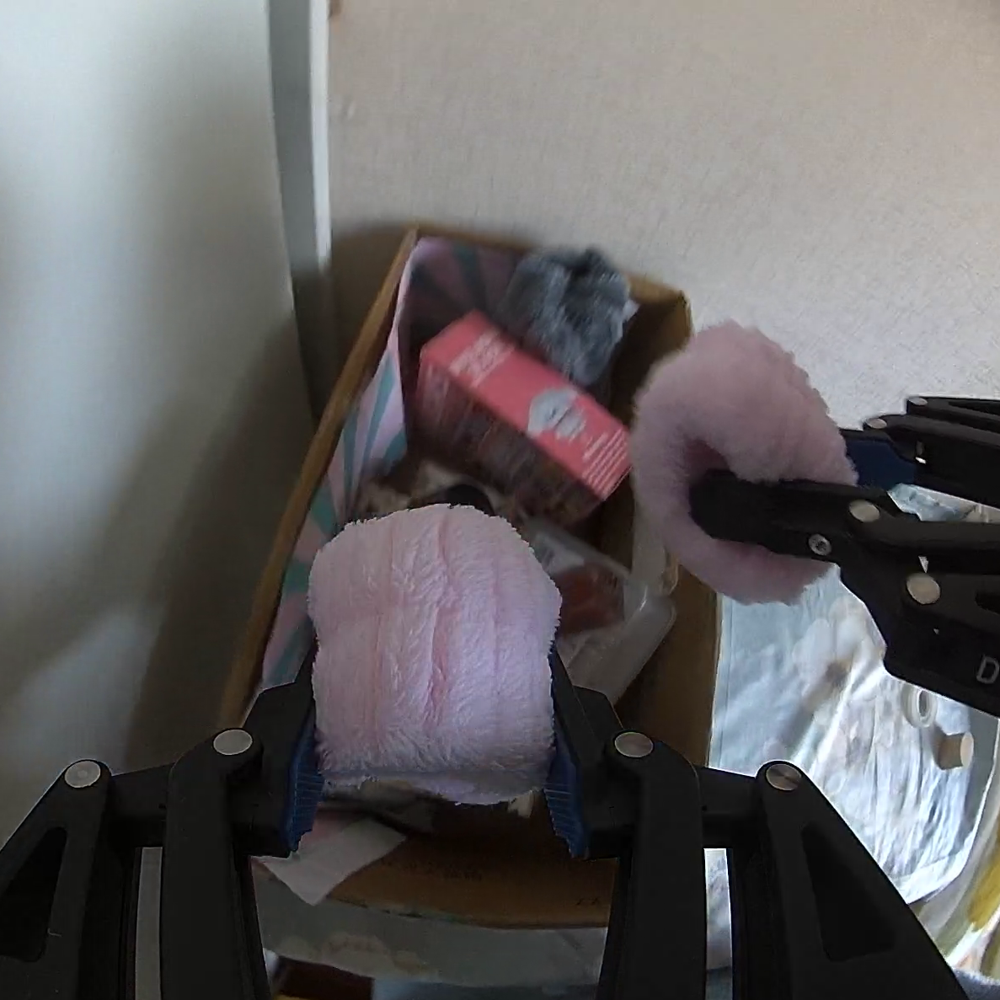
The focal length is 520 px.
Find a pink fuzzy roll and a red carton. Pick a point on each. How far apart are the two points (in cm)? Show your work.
Pink fuzzy roll: pixel (431, 606), depth ~ 9.4 cm
Red carton: pixel (539, 439), depth ~ 22.7 cm
Difference in the image plane ~ 7.4 cm
Depth difference = 22.7 - 9.4 = 13.3 cm
Distance = sqrt(difference in the image plane**2 + depth difference**2) = sqrt(7.4**2 + 13.3**2) = 15.2 cm
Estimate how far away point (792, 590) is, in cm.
13.5
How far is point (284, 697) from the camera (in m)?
0.09
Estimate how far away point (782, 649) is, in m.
0.31
